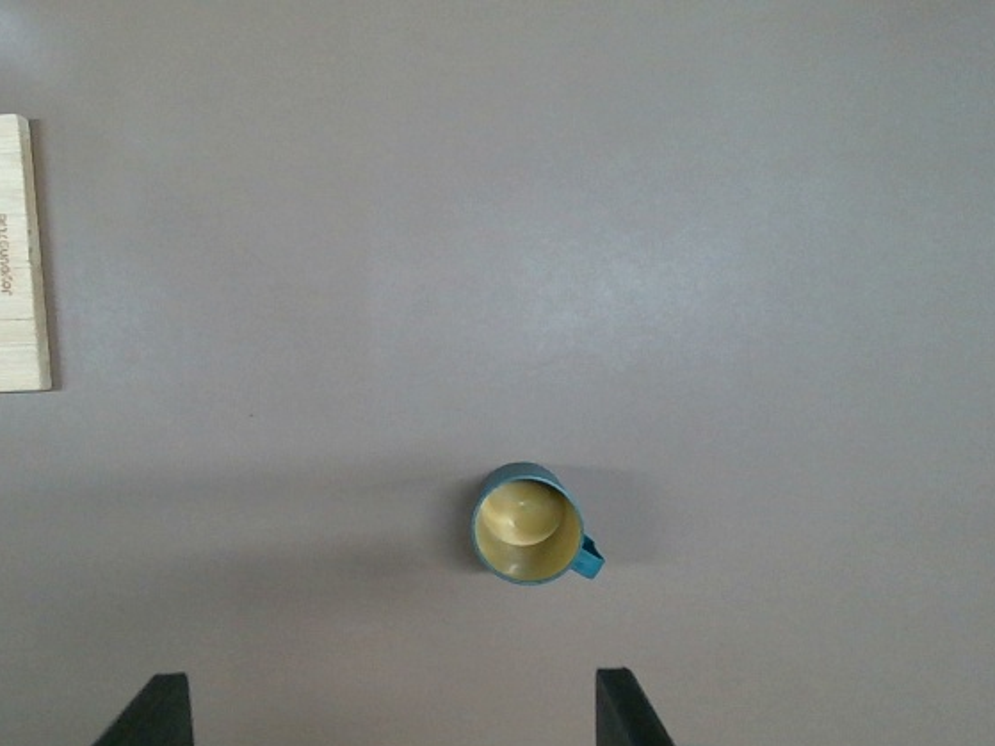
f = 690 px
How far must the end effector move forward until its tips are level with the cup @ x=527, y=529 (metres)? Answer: around 0.432 metres
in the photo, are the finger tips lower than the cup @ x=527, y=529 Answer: yes
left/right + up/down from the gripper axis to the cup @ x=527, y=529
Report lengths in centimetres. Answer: 9.0 centimetres to the right, then 7.8 centimetres down
